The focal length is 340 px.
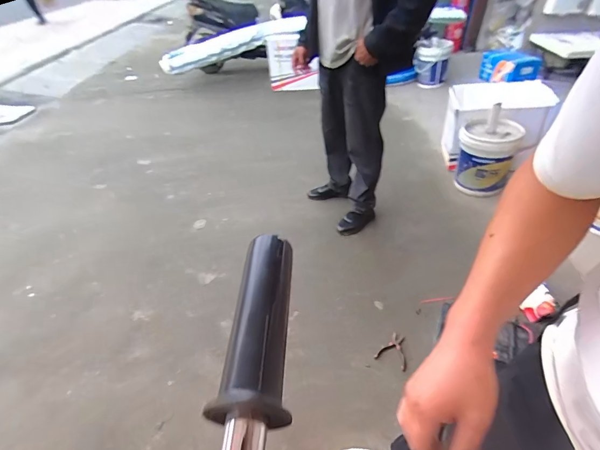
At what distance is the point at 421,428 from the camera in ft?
1.038

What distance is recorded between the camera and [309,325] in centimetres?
136.4

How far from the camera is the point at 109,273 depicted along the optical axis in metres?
1.438

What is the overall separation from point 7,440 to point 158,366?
0.442 metres

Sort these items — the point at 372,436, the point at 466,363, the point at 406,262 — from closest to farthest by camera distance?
the point at 466,363 < the point at 372,436 < the point at 406,262

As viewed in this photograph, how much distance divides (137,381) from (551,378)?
1204 mm

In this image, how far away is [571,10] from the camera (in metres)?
2.094

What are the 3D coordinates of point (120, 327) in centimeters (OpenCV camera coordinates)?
(-69.6, 39.5, 131.1)

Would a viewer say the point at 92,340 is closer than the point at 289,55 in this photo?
Yes

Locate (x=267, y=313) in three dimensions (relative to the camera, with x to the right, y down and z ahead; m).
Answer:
(-0.020, 0.055, 0.213)

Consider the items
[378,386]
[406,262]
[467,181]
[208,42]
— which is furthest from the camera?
[208,42]

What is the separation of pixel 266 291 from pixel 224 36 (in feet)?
8.648

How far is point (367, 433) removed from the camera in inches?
40.47

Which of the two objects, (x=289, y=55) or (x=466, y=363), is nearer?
(x=466, y=363)

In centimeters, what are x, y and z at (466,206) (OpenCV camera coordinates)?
(84.7, -9.2, 172.5)

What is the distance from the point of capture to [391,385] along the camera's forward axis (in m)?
1.146

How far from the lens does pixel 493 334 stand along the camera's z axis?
12.96 inches

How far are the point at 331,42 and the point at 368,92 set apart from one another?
221 millimetres

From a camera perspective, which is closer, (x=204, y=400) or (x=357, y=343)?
(x=204, y=400)

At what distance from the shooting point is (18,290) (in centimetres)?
140.8

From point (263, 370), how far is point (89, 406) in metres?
1.247

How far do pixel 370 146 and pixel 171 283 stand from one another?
104.8cm

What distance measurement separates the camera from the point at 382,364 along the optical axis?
1.215 meters
